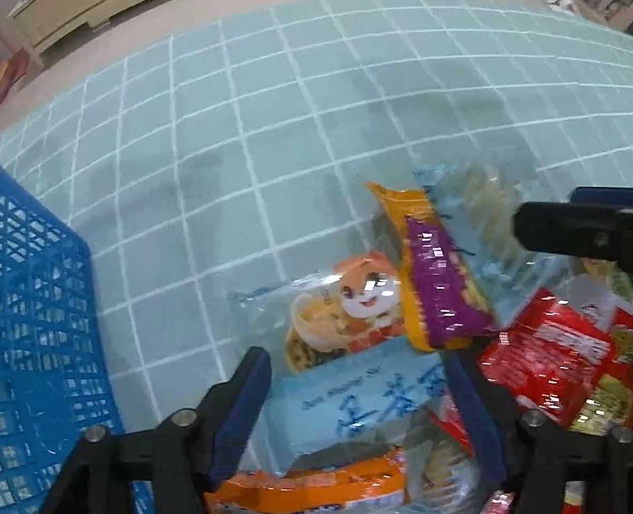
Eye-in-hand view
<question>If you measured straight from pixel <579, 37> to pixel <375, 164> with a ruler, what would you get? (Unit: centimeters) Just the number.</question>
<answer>33.4</answer>
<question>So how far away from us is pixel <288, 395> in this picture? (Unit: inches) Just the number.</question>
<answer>5.5</answer>
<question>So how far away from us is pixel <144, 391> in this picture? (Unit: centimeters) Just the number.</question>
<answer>14.6</answer>
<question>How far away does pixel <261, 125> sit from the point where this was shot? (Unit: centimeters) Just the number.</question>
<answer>18.6</answer>
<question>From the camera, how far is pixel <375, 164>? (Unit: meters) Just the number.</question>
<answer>0.175</answer>
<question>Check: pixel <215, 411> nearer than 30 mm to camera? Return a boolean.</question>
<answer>False</answer>
